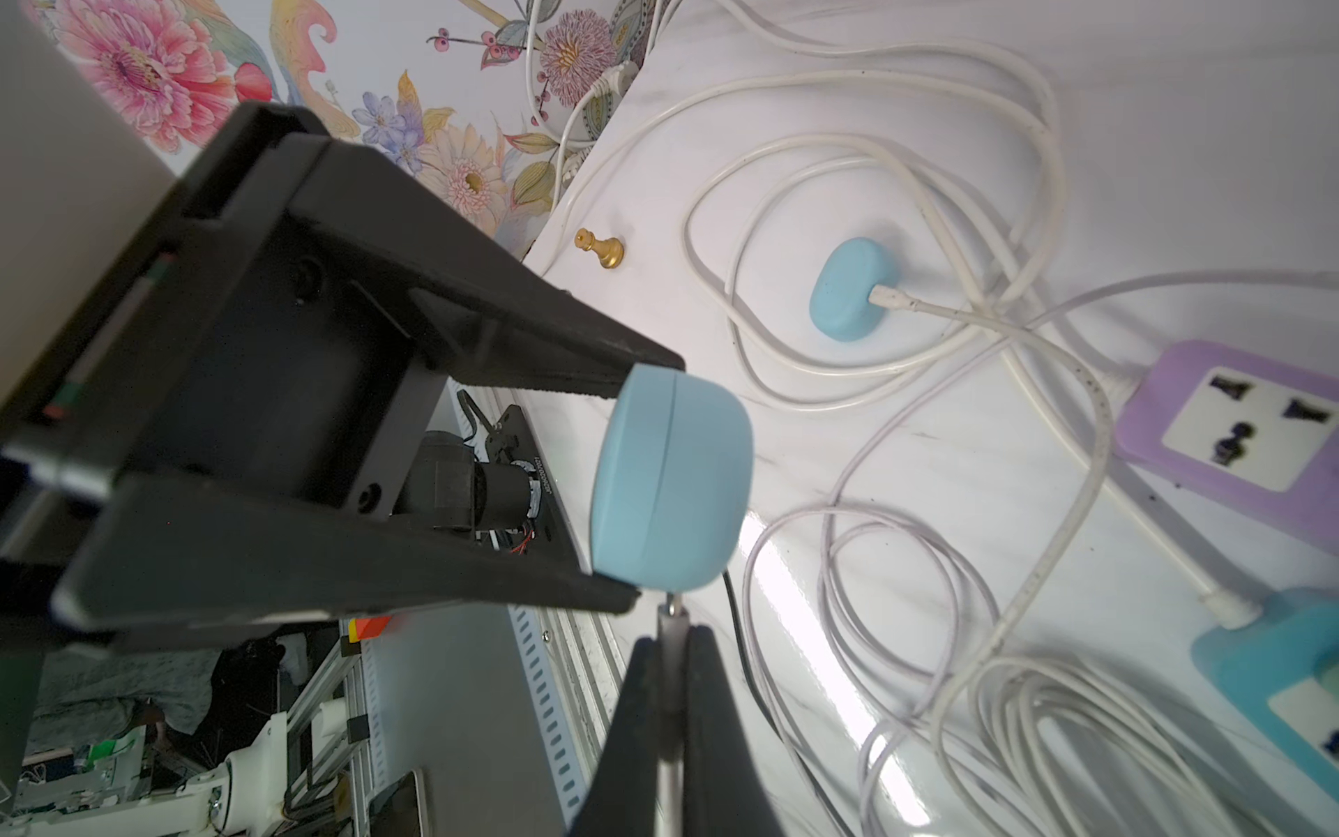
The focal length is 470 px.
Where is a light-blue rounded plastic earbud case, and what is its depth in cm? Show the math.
Pixel: (676, 455)
Edges: (598, 467), (748, 495)
Apparent span = √((748 - 598)² + (495 - 467)²) = 153 px
Physical span ≈ 2.5 cm
Depth = focal length · physical span / apparent span = 470 · 2.5 / 153 = 7.7 cm
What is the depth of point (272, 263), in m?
0.082
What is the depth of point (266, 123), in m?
0.092
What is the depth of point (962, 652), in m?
0.241
